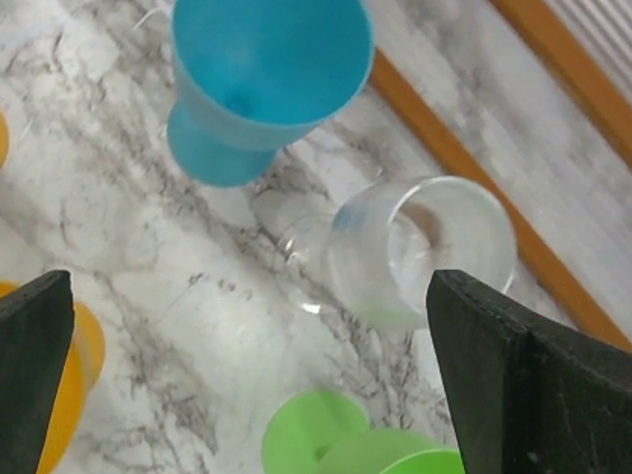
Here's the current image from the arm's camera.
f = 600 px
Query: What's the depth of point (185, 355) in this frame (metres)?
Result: 0.379 metres
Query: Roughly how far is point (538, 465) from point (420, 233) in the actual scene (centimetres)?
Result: 19.5 centimetres
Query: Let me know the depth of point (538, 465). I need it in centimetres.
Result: 9.5 centimetres
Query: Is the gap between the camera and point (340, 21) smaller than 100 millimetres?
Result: No
